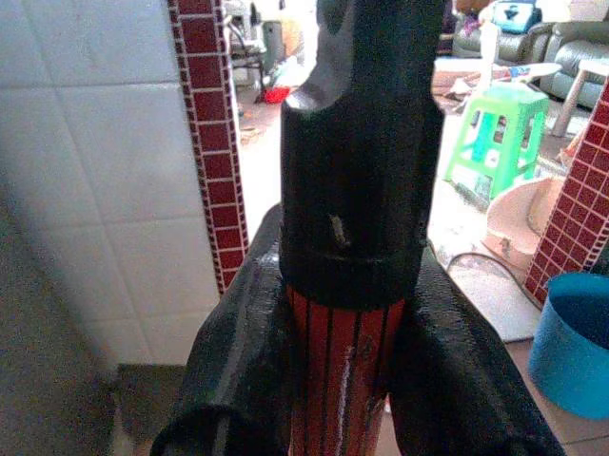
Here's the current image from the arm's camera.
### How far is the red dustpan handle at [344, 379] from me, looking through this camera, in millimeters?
Somewhere near 67 mm.

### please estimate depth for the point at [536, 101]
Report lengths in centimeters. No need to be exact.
Approximately 155 cm.

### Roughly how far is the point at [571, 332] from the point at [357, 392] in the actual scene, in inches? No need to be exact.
About 37 in apart.

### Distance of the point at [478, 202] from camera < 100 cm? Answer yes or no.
No

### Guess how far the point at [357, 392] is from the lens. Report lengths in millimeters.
It's about 70 mm away.

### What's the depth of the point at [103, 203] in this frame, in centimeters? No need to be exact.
It's about 67 cm away.

